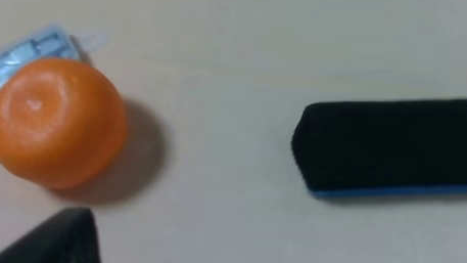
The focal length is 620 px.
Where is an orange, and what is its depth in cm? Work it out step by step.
Position in the image: (58, 114)
Opposite edges: (11, 78), (102, 169)
Apparent span = sqrt((102 - 11)^2 + (169 - 78)^2) = 129 px
Actual span: about 7.2 cm
Distance from the camera = focal length * actual span / apparent span = 620 * 7.2 / 129 = 34.6 cm
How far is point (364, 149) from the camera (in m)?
0.373
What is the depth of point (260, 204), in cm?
38.2
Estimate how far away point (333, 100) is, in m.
0.414
